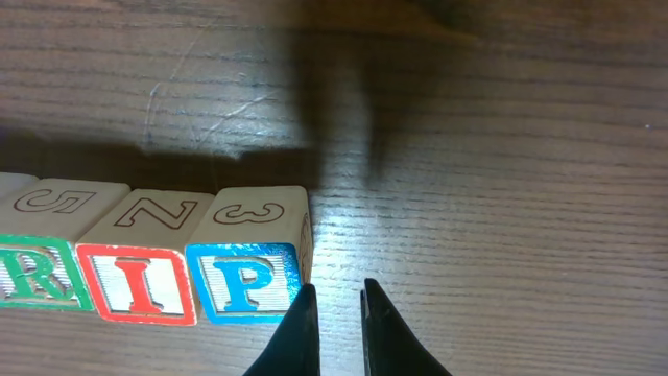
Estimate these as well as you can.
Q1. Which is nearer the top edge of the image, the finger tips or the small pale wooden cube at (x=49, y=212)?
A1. The small pale wooden cube at (x=49, y=212)

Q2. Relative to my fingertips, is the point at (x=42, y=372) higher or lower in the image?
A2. Lower

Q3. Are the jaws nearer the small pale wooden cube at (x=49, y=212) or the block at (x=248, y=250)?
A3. The block

